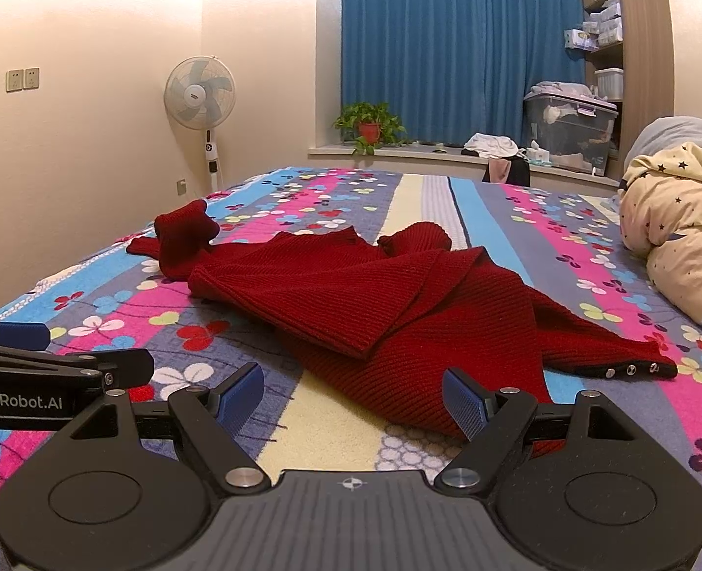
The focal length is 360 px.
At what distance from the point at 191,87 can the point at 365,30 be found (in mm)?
1345

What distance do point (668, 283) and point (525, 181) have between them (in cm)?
145.7

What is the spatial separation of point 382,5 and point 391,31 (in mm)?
230

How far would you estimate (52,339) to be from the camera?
14.60 inches

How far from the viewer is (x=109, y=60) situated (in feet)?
4.054

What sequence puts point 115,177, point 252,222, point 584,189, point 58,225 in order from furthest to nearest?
point 584,189 > point 115,177 > point 58,225 > point 252,222

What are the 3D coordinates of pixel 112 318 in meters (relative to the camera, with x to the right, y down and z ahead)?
(-0.337, 0.047, 0.436)

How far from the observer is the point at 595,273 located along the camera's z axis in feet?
2.115

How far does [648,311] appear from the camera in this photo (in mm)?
499

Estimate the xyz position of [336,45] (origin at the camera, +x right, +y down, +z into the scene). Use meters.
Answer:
(-0.105, -1.678, 2.180)

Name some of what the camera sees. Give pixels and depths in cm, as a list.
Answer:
- garment [371,299]: 36.5 cm

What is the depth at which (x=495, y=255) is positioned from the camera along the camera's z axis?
694 millimetres

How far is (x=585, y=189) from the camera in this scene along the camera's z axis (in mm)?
1733

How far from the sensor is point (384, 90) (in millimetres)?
2358

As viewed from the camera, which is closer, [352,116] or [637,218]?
[637,218]

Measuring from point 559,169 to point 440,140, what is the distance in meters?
0.925

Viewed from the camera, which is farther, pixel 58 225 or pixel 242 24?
pixel 242 24

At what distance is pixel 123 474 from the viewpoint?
5.1 cm
